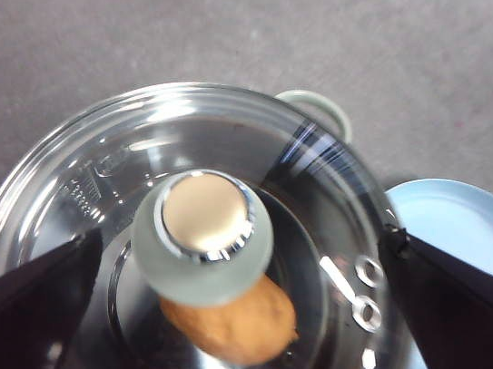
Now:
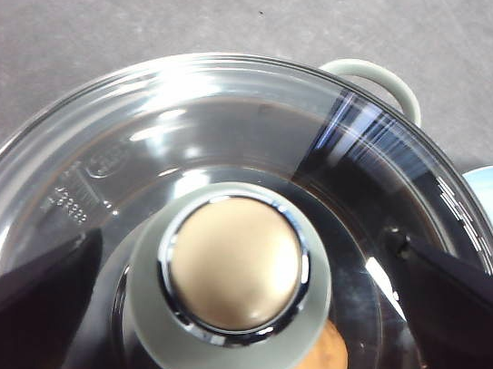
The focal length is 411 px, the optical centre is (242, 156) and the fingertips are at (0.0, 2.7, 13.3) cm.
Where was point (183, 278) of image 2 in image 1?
[172, 220]
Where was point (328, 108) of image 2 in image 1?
[281, 126]
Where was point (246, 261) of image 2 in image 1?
[212, 211]
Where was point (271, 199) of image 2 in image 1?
[234, 179]
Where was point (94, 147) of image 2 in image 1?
[102, 150]
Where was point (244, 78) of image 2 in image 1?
[217, 102]
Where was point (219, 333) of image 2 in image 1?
[194, 252]
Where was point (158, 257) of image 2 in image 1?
[155, 209]
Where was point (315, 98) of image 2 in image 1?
[271, 118]
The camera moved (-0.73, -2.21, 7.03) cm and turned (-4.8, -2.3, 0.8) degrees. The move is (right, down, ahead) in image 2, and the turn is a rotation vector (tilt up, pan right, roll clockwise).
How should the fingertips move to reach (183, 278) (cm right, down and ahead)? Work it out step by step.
In image 1: (172, 220)
Lens distortion: small
Corrected for the turn = (172, 220) rotated by (4.8, 2.3, -0.8) degrees = (190, 186)
Disparity in y = 186 - 278 = -92 px
Pixels from centre = 186 - 156 = 30 px
Depth = (focal length * move down - pixels from centre * move ahead) / disparity = (411 * (-2.21) - 30 * 7.03) / (-92) = (-908.31 - 210.9) / (-92) = -1119.21 / (-92) = 12.2 cm
Right of the camera = (x - centre x) * depth / focal length = (183 - 242) * 12.2 / 411 = -1.8 cm
Down from the camera = (y - centre y) * depth / focal length = (278 - 156) * 12.2 / 411 = 3.6 cm
Offset = (right, down, depth) - fingertips = (-1.8, 3.6, 12.2) - (0.0, 2.7, 13.3) = (-1.8, 0.9, -1.1) cm
Between the fingers? yes
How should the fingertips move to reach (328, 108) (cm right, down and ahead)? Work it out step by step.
In image 1: (281, 126)
Lens distortion: small
Corrected for the turn = (281, 126) rotated by (4.8, 2.3, -0.8) degrees = (298, 90)
Disparity in x = 298 - 328 = -30 px
Pixels from centre = 298 - 242 = 56 px
Depth = (focal length * move right - pixels from centre * move ahead) / disparity = (411 * (-0.73) - 56 * 7.03) / (-30) = (-300.03 - 393.68) / (-30) = -693.71 / (-30) = 23.1 cm
Right of the camera = (x - centre x) * depth / focal length = (328 - 242) * 23.1 / 411 = 4.8 cm
Down from the camera = (y - centre y) * depth / focal length = (108 - 156) * 23.1 / 411 = -2.7 cm
Offset = (right, down, depth) - fingertips = (4.8, -2.7, 23.1) - (0.0, 2.7, 13.3) = (4.8, -5.4, 9.8) cm
Between the fingers? no
